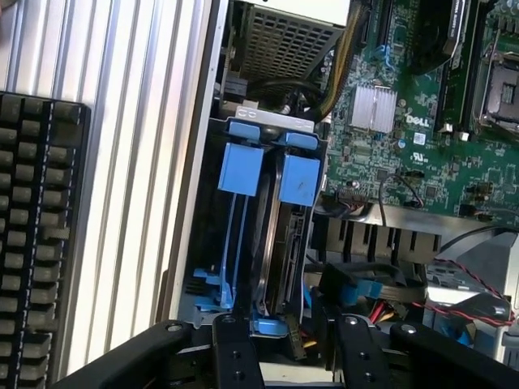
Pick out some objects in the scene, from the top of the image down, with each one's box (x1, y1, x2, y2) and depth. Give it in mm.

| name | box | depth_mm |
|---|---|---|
| green motherboard | [326, 0, 519, 225] | 348 |
| black yellow cable bundle | [302, 1, 370, 122] | 242 |
| silver heat sink | [241, 6, 342, 81] | 199 |
| silver heat sink | [350, 86, 397, 134] | 319 |
| black keyboard | [0, 92, 91, 388] | 276 |
| hard drive | [248, 152, 282, 316] | 190 |

